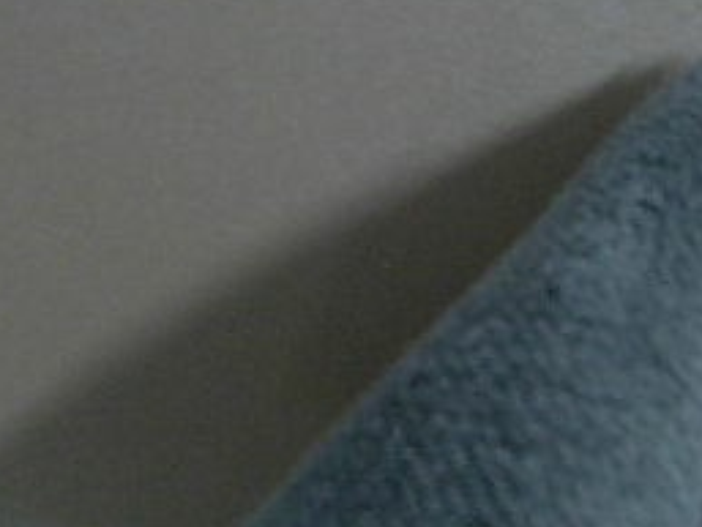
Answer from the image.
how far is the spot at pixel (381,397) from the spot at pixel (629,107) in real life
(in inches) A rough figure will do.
2 inches.
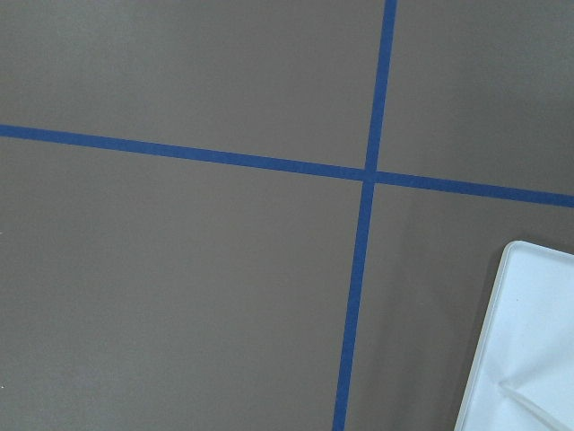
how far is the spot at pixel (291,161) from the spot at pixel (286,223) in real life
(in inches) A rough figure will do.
2 inches.
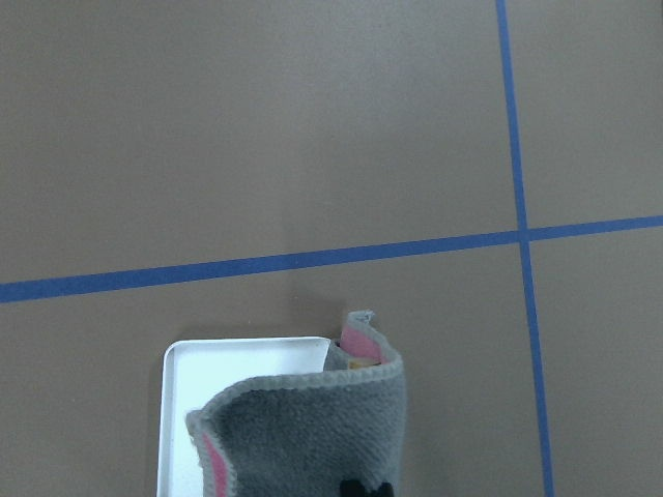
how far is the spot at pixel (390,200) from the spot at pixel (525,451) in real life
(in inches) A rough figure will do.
9 inches.
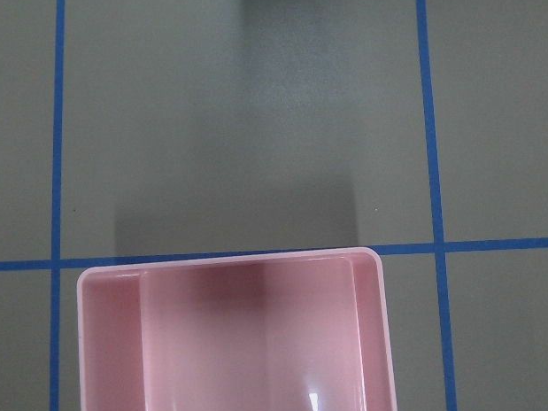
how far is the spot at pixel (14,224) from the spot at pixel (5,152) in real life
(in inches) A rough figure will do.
3 inches.
